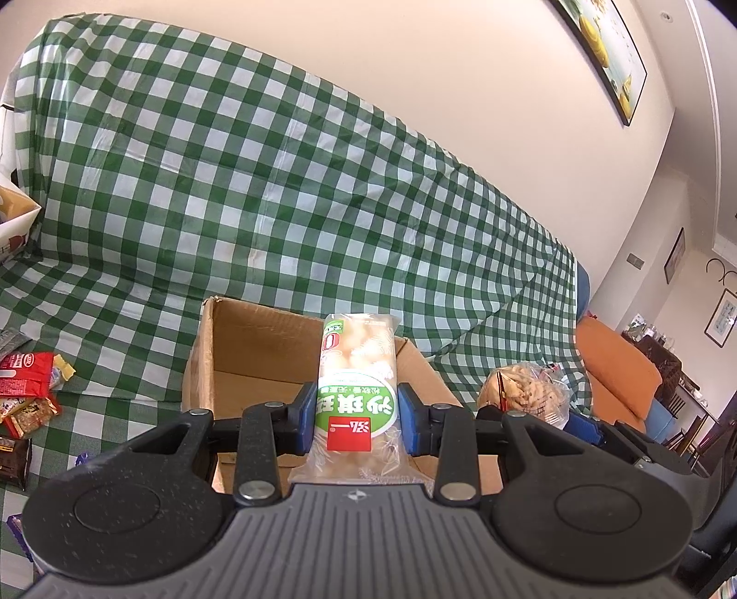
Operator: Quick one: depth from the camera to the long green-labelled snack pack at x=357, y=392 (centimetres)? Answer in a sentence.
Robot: In this image, the depth of the long green-labelled snack pack at x=357, y=392 is roughly 13.4 centimetres.
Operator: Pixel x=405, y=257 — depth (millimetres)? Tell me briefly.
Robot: From the lens, pixel x=405, y=257 is about 711 millimetres away.
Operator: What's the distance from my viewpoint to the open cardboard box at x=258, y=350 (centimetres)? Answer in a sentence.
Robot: The distance between the lens and the open cardboard box at x=258, y=350 is 39.1 centimetres.
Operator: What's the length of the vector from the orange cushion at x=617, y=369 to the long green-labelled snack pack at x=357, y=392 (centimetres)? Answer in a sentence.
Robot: The vector from the orange cushion at x=617, y=369 to the long green-labelled snack pack at x=357, y=392 has a length of 133.8 centimetres.
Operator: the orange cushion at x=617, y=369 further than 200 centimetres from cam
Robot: No.
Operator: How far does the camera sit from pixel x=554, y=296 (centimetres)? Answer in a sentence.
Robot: The estimated depth of pixel x=554, y=296 from the camera is 109.1 centimetres.
